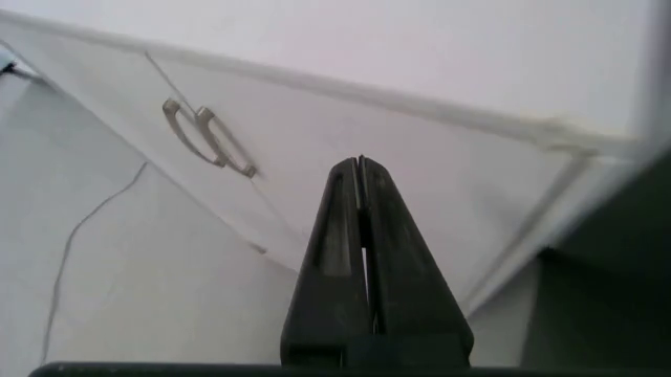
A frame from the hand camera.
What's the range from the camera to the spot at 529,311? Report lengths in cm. 84.9 cm, roughly.
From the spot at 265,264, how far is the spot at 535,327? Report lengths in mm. I get 689 mm.
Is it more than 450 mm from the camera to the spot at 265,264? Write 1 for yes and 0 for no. 1
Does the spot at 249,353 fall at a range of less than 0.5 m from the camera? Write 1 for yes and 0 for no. 0
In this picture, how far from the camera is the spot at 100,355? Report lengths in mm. 956 mm.
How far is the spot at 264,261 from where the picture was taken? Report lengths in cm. Estimated at 93.8 cm.
